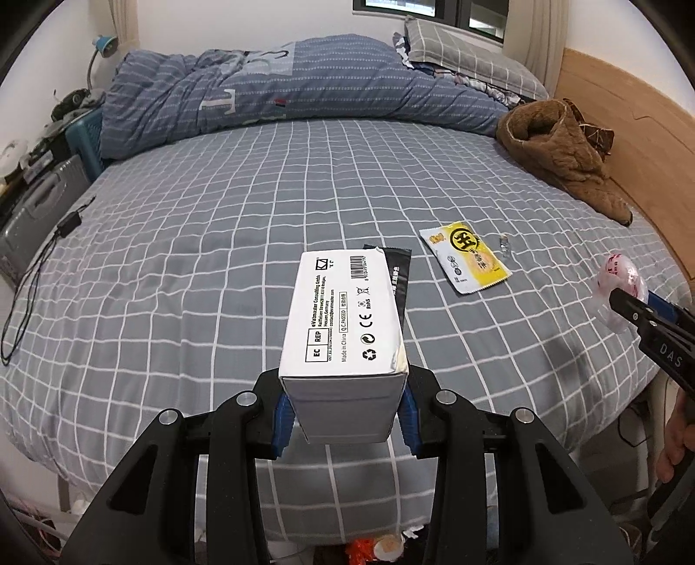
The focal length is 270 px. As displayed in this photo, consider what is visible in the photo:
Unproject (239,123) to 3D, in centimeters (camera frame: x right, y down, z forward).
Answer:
(-34.6, -53.2, 71.2)

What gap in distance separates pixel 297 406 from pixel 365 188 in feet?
1.38

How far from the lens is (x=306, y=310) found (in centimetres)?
9.4

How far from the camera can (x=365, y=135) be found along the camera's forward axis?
0.66 meters

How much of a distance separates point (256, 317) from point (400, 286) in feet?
0.53

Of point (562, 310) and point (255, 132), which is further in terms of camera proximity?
point (255, 132)

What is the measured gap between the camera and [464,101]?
0.70 meters

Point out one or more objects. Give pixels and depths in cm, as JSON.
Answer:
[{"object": "bed", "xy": [196, 244], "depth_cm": 33.3}, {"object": "white carton", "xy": [343, 322], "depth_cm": 8.9}]

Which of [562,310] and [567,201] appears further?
[567,201]

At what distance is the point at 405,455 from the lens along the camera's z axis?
7.06 inches

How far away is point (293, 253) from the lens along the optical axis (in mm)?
326

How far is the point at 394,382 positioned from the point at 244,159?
62.4 cm

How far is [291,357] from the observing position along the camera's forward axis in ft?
0.26

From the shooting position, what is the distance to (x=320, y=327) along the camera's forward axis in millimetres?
88

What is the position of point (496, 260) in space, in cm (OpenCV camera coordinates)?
(20.0, -3.3, 31.2)

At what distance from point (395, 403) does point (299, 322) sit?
4.4cm

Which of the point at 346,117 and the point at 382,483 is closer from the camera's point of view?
the point at 382,483

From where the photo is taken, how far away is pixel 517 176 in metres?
0.55
